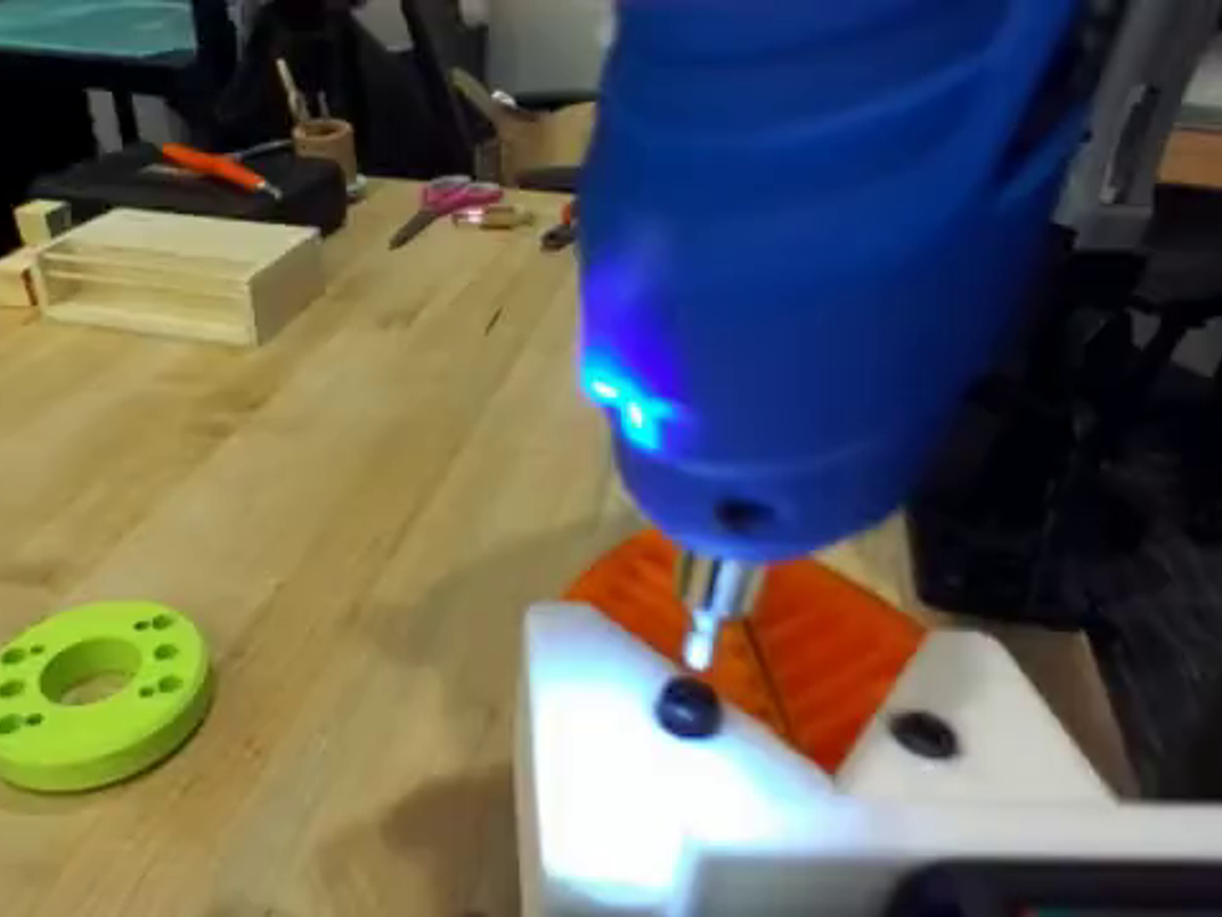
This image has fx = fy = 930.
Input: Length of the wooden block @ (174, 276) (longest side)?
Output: About 0.211 metres.
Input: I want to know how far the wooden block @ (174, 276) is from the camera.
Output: About 0.664 metres.
